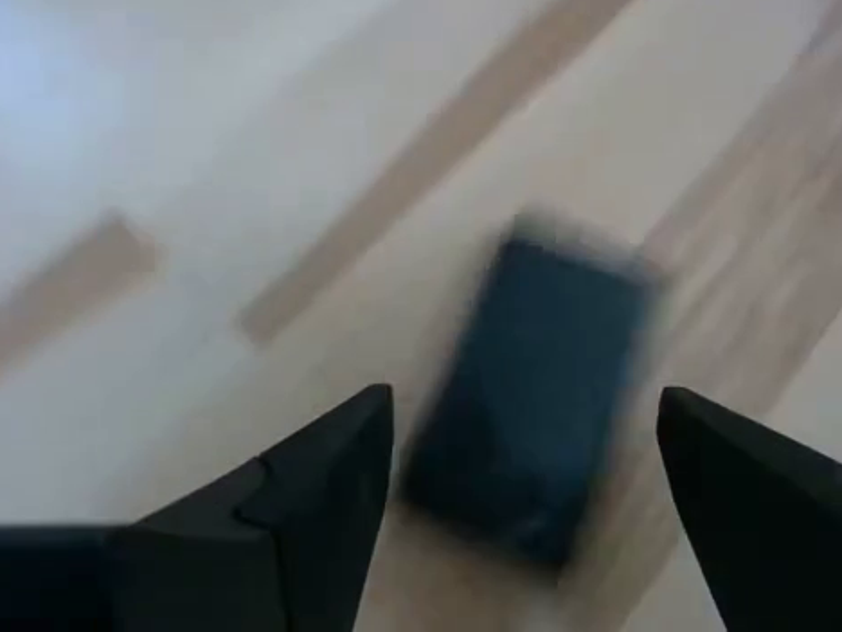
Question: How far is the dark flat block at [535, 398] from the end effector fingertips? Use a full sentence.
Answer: The dark flat block at [535, 398] is located 0.3 cm from the end effector's fingertips.

